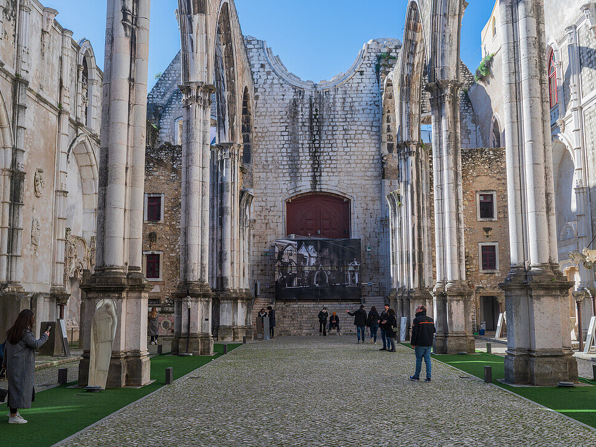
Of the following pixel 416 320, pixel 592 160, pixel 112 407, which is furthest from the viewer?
pixel 592 160

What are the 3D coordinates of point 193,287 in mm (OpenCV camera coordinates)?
(-2779, 1720, 15880)

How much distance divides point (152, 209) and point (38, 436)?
23.7 m

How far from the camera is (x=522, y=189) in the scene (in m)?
10.3

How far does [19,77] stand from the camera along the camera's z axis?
58.3 ft

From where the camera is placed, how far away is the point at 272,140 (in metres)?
32.2

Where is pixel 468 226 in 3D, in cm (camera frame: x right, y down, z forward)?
(813, 13, 2810)

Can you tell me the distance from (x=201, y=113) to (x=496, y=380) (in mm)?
10777

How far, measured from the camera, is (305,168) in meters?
31.9

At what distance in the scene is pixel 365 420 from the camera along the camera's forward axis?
665 centimetres

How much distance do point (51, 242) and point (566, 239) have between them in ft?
59.8

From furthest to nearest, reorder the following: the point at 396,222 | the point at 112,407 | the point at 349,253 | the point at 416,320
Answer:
the point at 349,253 > the point at 396,222 > the point at 416,320 > the point at 112,407

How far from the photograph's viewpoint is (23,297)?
14211 millimetres

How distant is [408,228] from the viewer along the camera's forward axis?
2223cm

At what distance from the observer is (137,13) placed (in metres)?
11.0

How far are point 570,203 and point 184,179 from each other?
48.5 ft

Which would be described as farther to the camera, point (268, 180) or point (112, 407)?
point (268, 180)

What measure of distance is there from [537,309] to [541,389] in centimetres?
128

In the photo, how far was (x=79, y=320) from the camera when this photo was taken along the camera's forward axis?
23.0 m

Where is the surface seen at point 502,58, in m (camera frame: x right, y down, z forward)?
(3.75, -3.01, 10.79)

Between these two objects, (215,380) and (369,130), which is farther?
(369,130)

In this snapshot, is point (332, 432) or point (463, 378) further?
point (463, 378)

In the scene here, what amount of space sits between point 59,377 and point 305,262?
20485 mm
